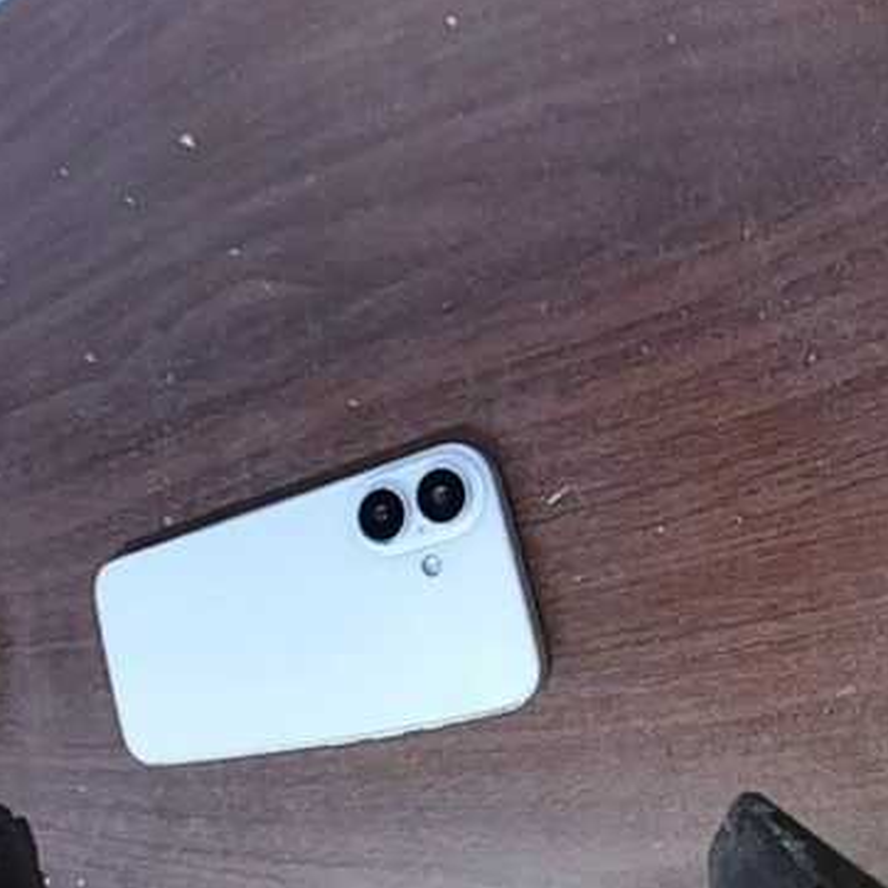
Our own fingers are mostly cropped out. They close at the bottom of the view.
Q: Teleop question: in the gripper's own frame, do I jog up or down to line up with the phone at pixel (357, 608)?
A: down
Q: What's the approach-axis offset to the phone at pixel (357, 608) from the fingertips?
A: about 4.7 inches
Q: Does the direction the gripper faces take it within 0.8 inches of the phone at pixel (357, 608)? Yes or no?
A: no
